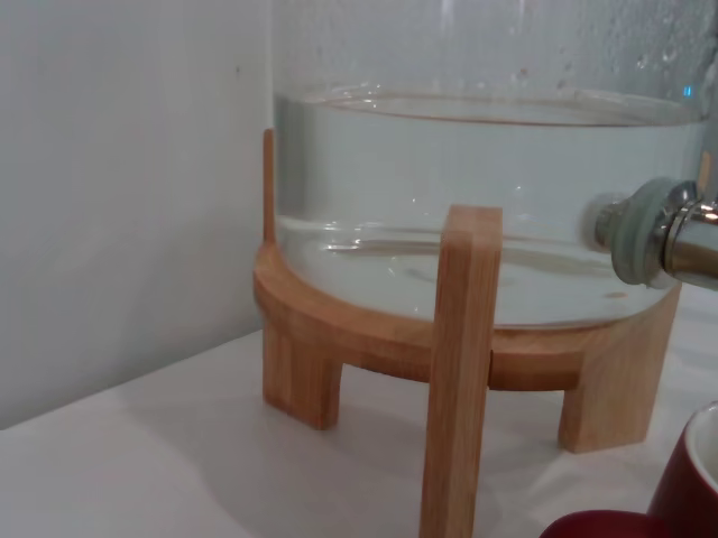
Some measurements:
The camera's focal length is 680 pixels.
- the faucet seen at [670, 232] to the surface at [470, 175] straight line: 5.8 centimetres
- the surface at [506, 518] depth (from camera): 28.1 centimetres
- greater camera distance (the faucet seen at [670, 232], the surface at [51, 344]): the surface at [51, 344]
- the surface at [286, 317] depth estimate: 22.1 centimetres
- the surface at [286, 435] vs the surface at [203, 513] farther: the surface at [286, 435]
